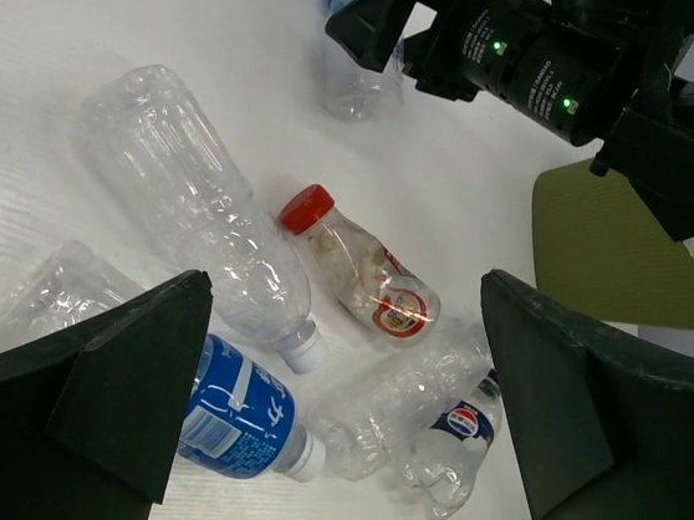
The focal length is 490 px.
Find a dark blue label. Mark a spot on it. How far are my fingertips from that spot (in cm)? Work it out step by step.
Where the fingertips would meet: at (346, 281), depth ~ 14.9 cm
Dark blue label: at (239, 423), depth ~ 26.7 cm
Ahead = object depth - fingertip depth = 26.7 - 14.9 = 11.8 cm
Right of the fingertips ~ -6.4 cm
Down from the fingertips ~ 9.1 cm
Straight-line distance = sqrt(ahead**2 + right**2 + down**2) = sqrt(11.8**2 + (-6.4)**2 + 9.1**2) = 16.2 cm
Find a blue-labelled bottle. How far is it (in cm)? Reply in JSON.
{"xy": [360, 93], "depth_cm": 40.2}
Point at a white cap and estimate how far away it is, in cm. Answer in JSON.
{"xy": [307, 467], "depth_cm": 31.5}
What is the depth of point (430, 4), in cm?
30.7
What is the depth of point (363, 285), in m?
0.37
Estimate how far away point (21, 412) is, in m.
0.07
